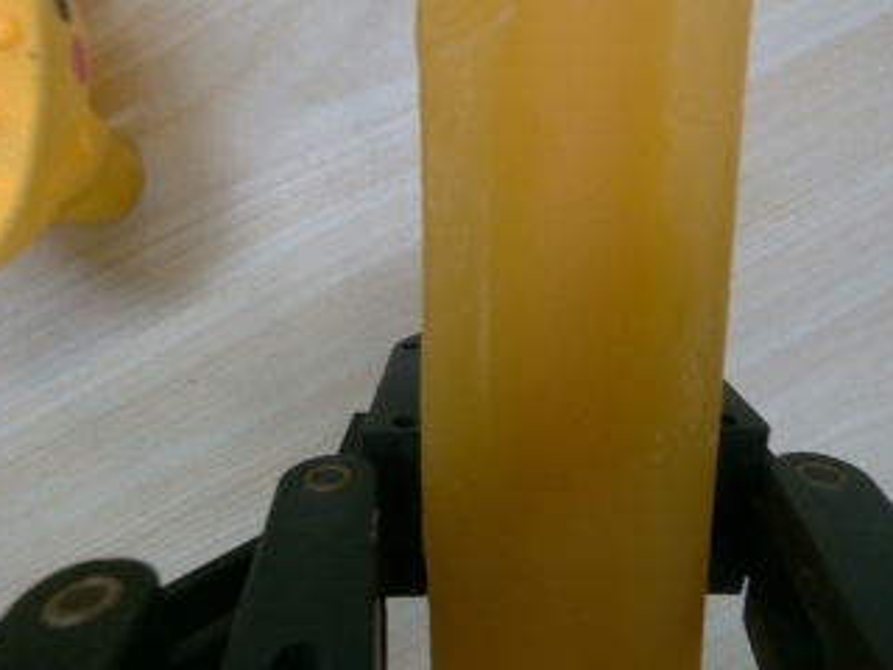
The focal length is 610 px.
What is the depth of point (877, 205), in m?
0.20
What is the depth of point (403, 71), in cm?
18.2
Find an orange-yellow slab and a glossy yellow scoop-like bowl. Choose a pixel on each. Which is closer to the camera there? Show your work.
Orange-yellow slab: pixel (584, 90), depth: about 5.7 cm
Glossy yellow scoop-like bowl: pixel (12, 163), depth: about 11.7 cm
Depths: 5.7 < 11.7
Answer: orange-yellow slab
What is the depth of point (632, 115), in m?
0.06
